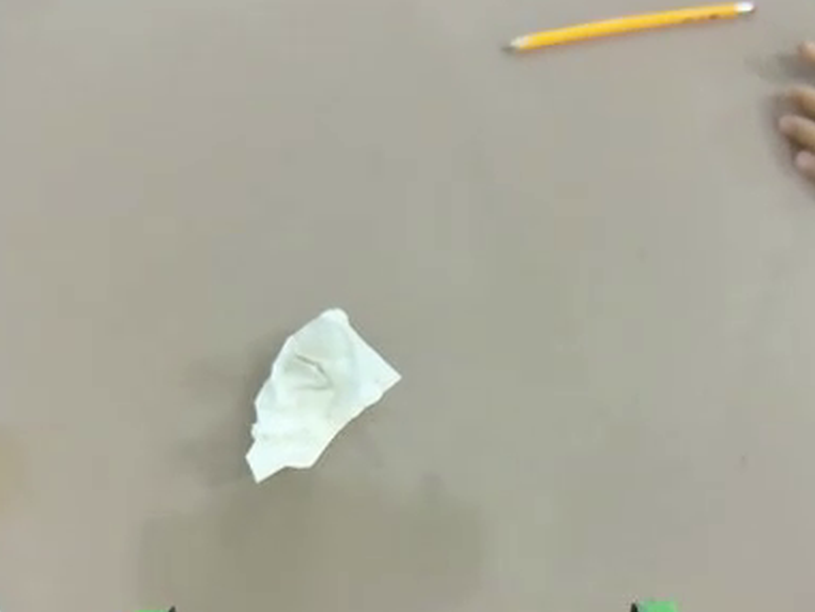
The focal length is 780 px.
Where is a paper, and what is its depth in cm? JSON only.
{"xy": [328, 375], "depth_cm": 34.9}
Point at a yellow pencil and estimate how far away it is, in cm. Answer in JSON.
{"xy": [642, 22], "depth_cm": 40.5}
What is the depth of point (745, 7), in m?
0.42
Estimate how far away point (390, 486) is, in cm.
36.9
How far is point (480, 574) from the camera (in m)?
0.38
